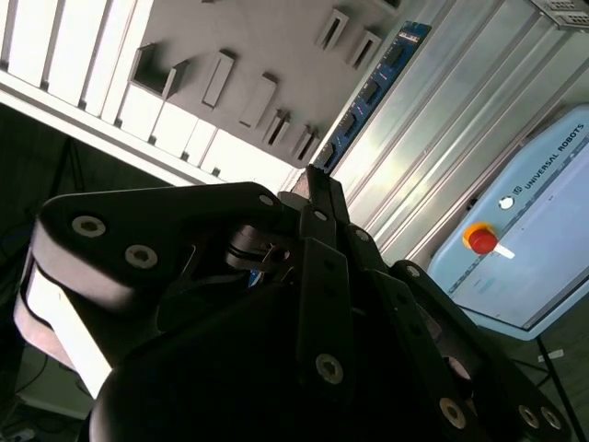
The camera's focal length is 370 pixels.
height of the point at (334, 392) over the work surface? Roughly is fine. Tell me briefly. Its height is 358 millimeters.
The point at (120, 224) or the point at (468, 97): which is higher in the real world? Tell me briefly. The point at (120, 224) is higher.
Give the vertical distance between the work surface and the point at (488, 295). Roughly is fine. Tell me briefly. Its height is 33 millimeters.
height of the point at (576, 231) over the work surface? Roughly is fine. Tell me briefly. It's 26 millimeters up.
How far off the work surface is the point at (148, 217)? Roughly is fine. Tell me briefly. Its height is 325 millimeters.
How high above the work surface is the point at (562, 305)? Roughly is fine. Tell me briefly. Its height is 22 millimeters.
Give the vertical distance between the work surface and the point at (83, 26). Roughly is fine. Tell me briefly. Its height is 0 millimeters.
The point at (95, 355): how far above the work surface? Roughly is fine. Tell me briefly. Its height is 353 millimeters.
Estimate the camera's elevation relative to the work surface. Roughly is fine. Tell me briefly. It's 396 millimeters up.
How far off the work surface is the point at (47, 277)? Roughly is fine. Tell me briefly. Its height is 340 millimeters.
